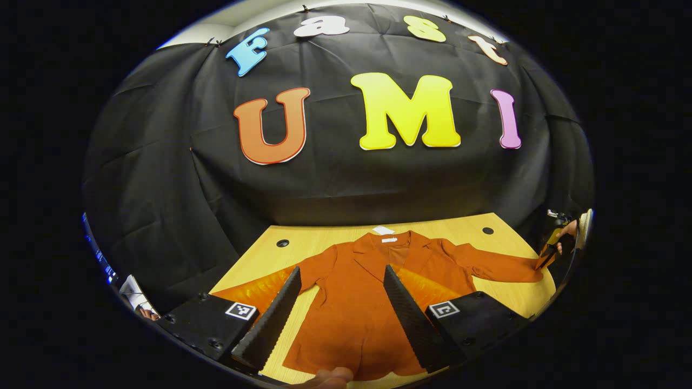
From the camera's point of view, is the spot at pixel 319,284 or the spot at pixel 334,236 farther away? It's the spot at pixel 334,236.
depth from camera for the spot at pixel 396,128 The camera is 0.488 meters from the spot at pixel 396,128.
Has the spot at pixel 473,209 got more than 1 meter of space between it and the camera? no
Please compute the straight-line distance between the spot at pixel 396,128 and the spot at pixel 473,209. 0.509 meters or so.
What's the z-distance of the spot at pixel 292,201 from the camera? That's 0.647 meters.
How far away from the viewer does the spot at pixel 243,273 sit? It's roughly 0.466 meters from the lens.
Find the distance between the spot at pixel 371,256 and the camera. Depth: 0.520 meters.
